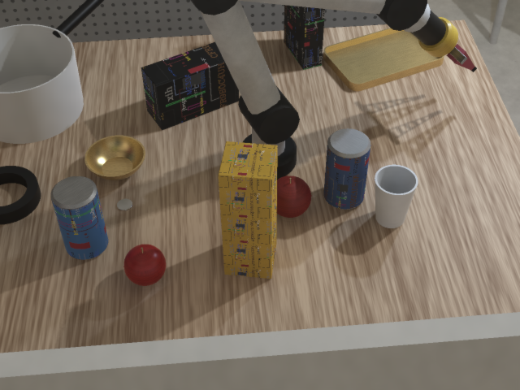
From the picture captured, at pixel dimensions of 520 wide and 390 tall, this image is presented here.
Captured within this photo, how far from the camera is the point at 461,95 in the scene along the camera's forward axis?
146.8cm

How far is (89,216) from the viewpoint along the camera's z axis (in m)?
1.140

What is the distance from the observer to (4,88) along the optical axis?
1487mm

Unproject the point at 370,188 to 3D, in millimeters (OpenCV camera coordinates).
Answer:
(183, -11, 1304)

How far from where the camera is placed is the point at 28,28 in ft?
4.727

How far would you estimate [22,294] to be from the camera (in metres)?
1.159

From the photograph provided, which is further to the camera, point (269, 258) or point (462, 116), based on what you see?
point (462, 116)

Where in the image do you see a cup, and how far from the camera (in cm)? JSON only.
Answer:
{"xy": [391, 203], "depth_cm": 119.2}

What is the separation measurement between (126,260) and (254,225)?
200 mm

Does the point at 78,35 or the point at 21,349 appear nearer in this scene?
the point at 21,349

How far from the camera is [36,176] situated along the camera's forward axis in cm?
132.9

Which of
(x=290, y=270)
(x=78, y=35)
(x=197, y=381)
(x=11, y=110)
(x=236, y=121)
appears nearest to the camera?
(x=197, y=381)

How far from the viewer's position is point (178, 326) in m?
1.118

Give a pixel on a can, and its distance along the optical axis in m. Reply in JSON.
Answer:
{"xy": [346, 168], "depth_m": 1.200}

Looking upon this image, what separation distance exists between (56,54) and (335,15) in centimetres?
79.6

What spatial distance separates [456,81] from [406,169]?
365 millimetres

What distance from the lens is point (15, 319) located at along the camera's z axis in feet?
3.702

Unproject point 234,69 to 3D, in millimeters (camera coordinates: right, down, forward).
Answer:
(-38, -184, 1156)

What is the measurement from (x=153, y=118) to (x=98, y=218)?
0.320 meters
